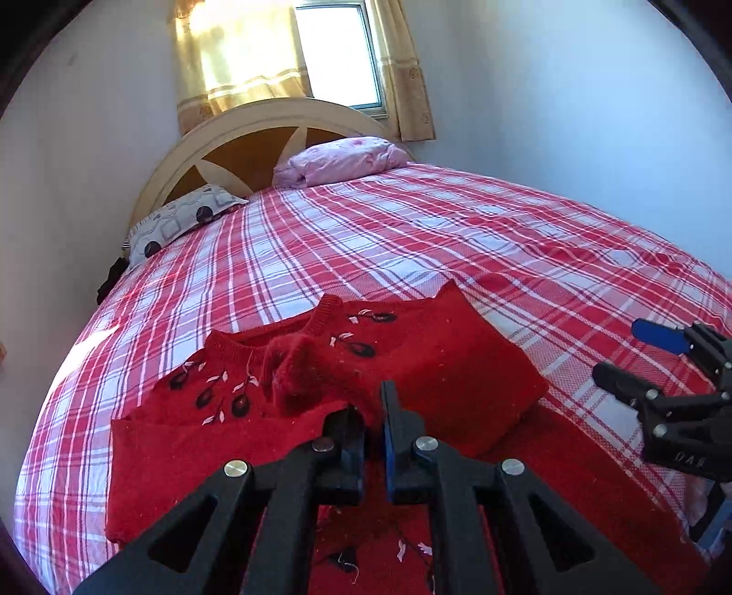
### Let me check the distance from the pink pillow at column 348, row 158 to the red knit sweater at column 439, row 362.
About 117.8 cm, straight-line.

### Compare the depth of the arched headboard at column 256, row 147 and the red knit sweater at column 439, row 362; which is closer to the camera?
The red knit sweater is the nearer one.

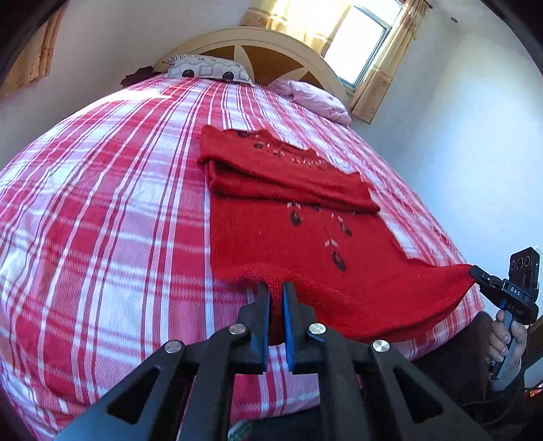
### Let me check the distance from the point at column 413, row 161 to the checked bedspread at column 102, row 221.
About 248.5 cm, straight-line.

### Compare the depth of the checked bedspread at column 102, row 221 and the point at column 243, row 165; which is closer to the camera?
The checked bedspread at column 102, row 221 is the nearer one.

